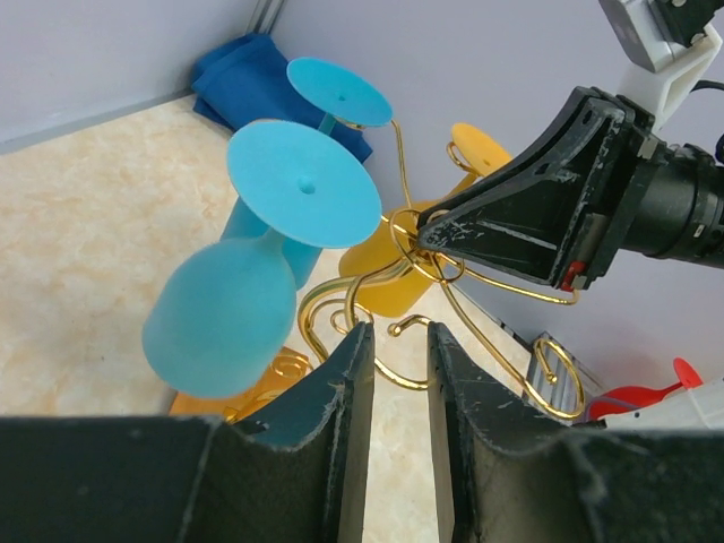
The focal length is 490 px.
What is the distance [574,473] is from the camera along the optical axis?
3.8 centimetres

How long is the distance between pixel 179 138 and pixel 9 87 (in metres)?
0.203

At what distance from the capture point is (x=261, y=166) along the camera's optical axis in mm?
225

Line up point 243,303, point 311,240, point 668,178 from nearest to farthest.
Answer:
1. point 311,240
2. point 668,178
3. point 243,303

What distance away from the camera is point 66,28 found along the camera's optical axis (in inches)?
21.76

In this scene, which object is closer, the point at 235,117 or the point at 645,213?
the point at 645,213

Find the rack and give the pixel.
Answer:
(453, 300)

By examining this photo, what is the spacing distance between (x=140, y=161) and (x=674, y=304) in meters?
0.832

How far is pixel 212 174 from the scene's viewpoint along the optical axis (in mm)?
703

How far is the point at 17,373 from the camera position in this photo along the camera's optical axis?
441mm

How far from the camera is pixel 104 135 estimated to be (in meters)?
0.645

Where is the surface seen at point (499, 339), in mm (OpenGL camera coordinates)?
(236, -117, -822)

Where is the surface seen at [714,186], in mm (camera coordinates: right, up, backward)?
(181, 44, -236)

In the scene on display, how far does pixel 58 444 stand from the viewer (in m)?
0.034

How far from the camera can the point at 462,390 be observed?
9.3 centimetres

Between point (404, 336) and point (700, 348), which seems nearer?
point (404, 336)

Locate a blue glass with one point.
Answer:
(220, 318)

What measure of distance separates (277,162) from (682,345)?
830 mm

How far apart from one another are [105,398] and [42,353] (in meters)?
0.068
